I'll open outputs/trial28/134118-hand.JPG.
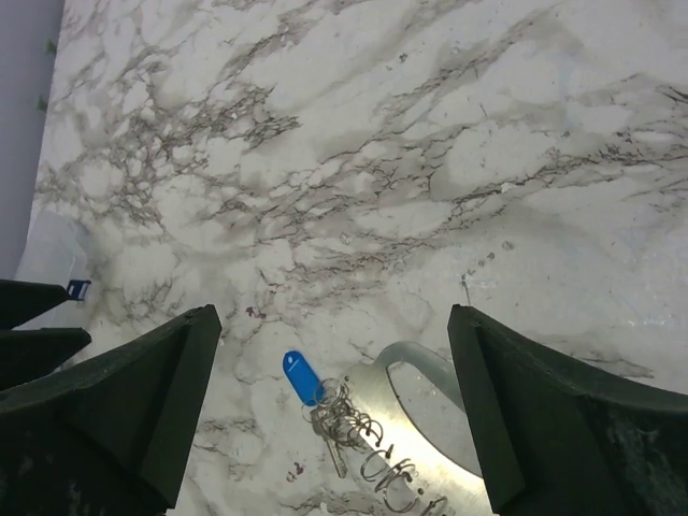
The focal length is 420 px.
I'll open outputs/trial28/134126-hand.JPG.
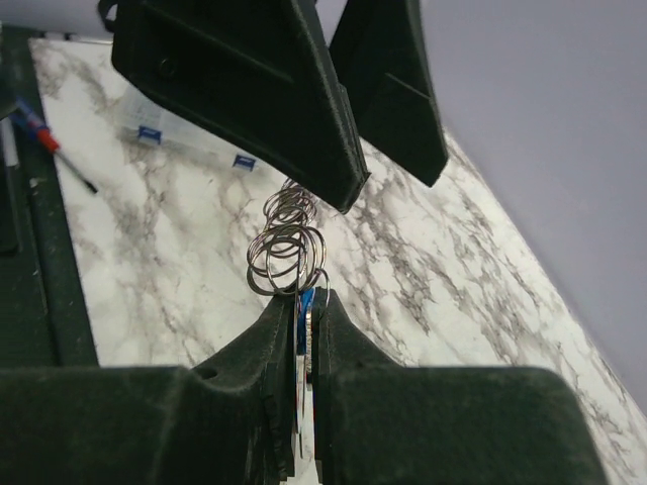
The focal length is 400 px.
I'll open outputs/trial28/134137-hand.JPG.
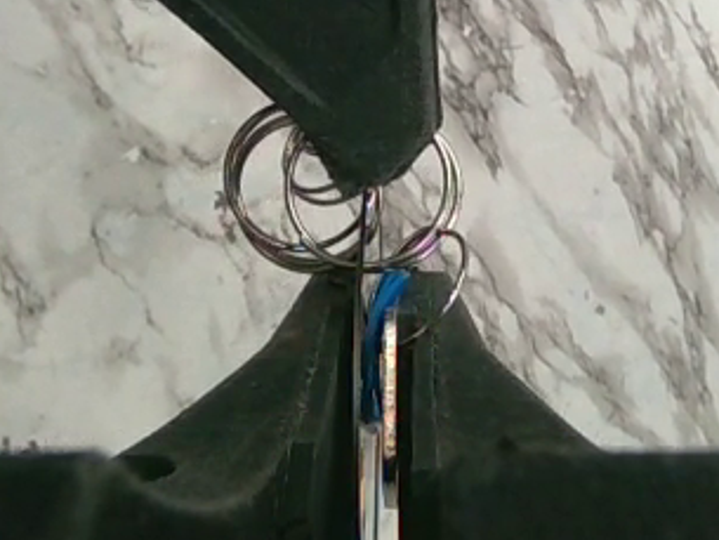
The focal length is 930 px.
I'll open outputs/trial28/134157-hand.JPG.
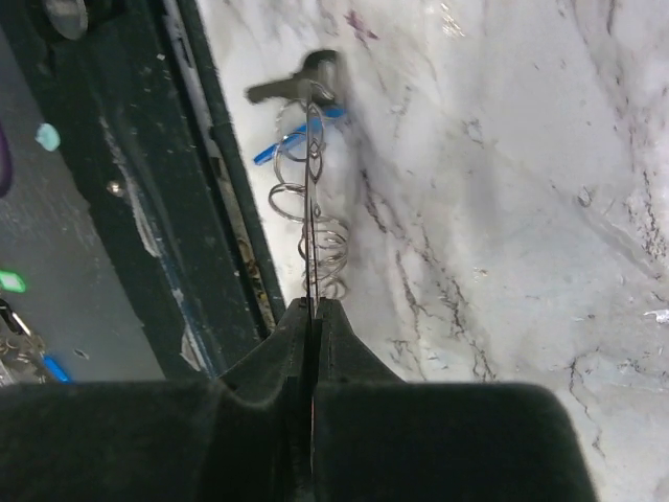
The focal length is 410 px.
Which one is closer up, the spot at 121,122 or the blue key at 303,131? blue key at 303,131
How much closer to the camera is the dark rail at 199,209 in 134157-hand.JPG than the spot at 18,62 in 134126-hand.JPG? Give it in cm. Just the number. 25.8
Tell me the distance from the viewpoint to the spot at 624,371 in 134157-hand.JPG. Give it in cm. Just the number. 16.2
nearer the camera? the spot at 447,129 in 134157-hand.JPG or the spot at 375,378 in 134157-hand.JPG spot at 375,378 in 134157-hand.JPG
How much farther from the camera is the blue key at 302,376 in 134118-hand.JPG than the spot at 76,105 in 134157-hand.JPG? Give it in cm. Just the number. 8.6
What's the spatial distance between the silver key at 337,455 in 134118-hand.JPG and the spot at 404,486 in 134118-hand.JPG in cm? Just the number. 5.6
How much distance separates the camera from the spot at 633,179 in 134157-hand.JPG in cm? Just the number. 13.3
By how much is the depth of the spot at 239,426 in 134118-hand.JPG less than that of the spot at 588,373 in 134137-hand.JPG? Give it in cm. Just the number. 16.9
